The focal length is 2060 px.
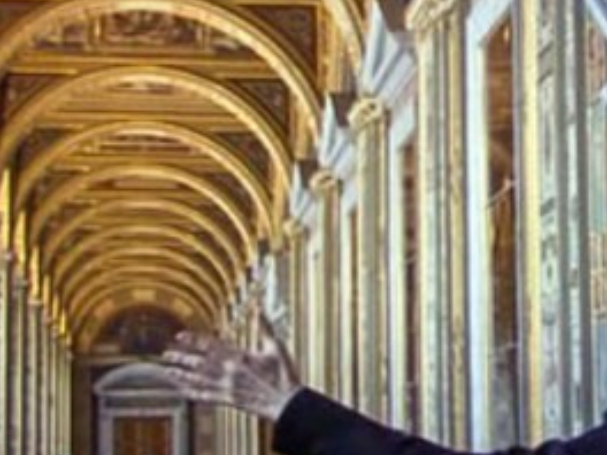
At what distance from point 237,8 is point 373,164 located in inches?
194

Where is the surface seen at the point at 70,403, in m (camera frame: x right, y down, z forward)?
(-5.98, 4.51, 53.12)

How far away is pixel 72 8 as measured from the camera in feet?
68.8

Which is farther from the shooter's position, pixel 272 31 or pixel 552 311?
pixel 272 31

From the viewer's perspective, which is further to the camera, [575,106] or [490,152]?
[490,152]

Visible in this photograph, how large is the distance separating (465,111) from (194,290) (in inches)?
1530

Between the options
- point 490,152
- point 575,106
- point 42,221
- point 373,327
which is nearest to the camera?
point 575,106

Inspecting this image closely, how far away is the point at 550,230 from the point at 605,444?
686 cm

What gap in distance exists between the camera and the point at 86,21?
79.9 ft

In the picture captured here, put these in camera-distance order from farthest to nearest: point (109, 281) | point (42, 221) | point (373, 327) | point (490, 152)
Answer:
point (109, 281) > point (42, 221) > point (373, 327) > point (490, 152)

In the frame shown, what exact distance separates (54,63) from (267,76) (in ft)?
8.47

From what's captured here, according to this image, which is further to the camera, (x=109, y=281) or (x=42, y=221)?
(x=109, y=281)

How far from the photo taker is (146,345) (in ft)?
182

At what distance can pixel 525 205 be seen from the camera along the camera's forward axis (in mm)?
9799

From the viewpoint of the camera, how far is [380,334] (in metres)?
16.5

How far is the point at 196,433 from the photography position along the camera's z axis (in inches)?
2230

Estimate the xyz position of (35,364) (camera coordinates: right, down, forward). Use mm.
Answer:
(-4594, 2349, 35577)

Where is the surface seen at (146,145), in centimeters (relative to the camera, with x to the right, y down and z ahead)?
(-251, -130, 3296)

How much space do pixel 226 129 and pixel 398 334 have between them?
45.6ft

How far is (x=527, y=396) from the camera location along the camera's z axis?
9.80 metres

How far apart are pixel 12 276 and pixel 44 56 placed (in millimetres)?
5162

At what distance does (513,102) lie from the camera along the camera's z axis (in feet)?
34.1

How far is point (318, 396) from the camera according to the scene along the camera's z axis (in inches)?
104
